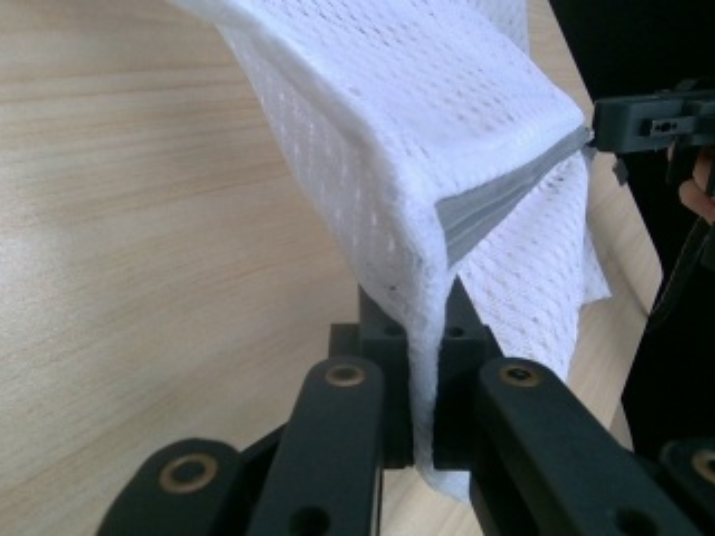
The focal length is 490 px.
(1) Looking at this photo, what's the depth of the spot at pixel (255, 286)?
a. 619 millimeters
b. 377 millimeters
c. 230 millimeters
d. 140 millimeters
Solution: d.
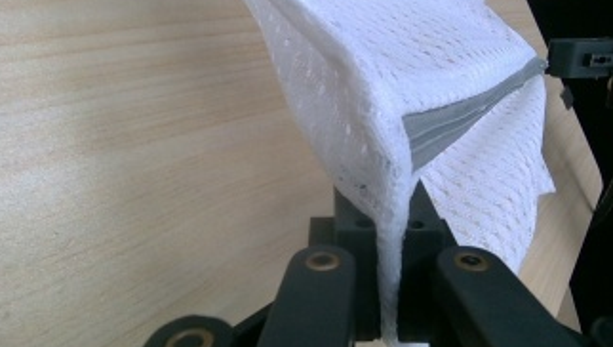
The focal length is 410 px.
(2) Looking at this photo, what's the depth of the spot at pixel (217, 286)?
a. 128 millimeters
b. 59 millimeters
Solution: a.
